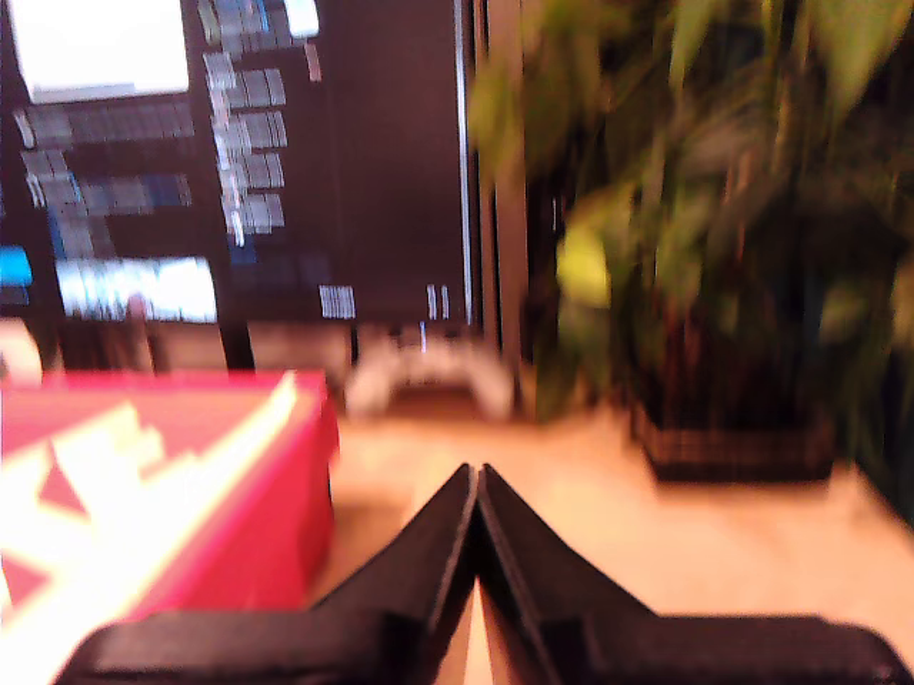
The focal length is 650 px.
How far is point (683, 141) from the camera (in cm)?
40.8
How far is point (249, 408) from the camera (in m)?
0.375
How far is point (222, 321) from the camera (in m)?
0.523
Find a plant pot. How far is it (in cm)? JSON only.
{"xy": [716, 455], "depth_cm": 43.4}
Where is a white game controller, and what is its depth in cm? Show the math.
Position in the image: (439, 363)
Endpoints: (350, 376), (512, 379)
Size in the image = sqrt((512 - 350)^2 + (379 - 376)^2) = 162 px
Real size: about 15.0 cm
Depth = focal length * real size / size in the image = 650 * 15.0 / 162 = 60.2 cm
